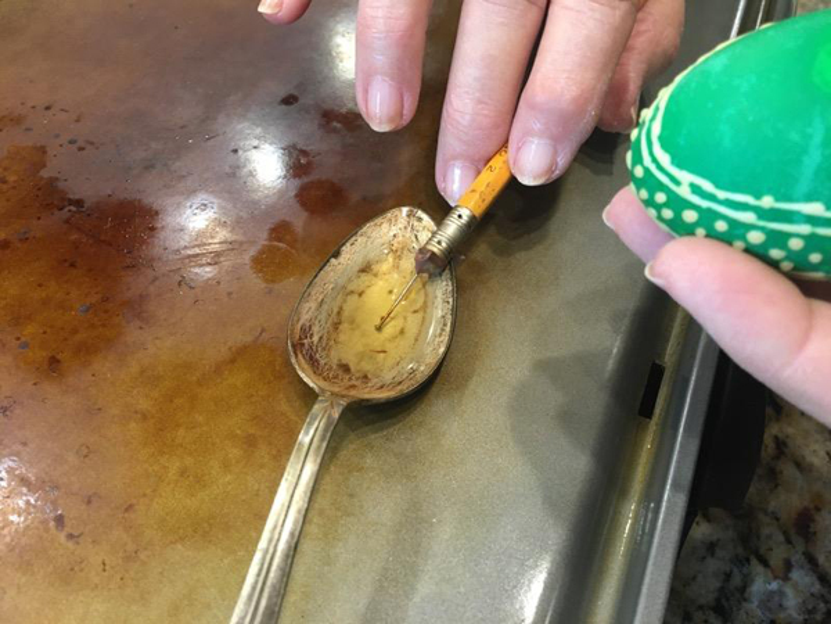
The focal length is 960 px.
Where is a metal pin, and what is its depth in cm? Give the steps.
Location: (396, 304)
Edge pixels: (376, 330), (417, 273)
Apparent span = √((417 - 376)² + (330 - 273)²) = 70 px
Physical span ≈ 1.6 cm
Depth = focal length × physical span / apparent span = 960 × 1.6 / 70 = 21.9 cm
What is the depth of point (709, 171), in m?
0.167
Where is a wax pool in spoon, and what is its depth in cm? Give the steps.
Location: (370, 311)
Edge pixels: (358, 375), (400, 255)
Apparent span = √((400 - 358)² + (375 - 255)²) = 127 px
Physical span ≈ 2.9 cm
Depth = focal length × physical span / apparent span = 960 × 2.9 / 127 = 21.9 cm
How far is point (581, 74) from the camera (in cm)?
20.5
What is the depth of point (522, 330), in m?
0.219
